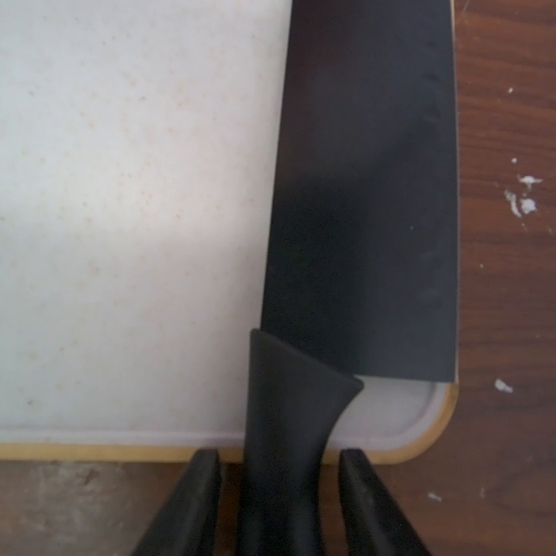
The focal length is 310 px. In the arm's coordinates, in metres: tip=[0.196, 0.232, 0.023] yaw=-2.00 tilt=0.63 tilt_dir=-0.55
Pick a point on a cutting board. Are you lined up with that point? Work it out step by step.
Cutting board: at (27, 217)
Spot straight below the gripper: (264, 456)
Gap right in the image ≈ -0.079 m
Gap up in the image ≈ 0.070 m
Image right, in the arm's axes = (cos(yaw), sin(yaw)) = (cos(-2.00), sin(-2.00)) = (-0.416, -0.909)
Image up, in the arm's axes = (-sin(yaw), cos(yaw)) = (0.909, -0.416)
Move = gap right × image right + gap up × image up = -0.079 × (-0.416, -0.909) + 0.070 × (0.909, -0.416) = (0.096, 0.043) m
New position = tip + move = (0.196, 0.232) + (0.096, 0.043) = (0.292, 0.275) m
Length of the move = √(0.096² + 0.043²) = 0.105 m
Lined up (within 0.02 m)? 0.105 ≥ 0.02, so no
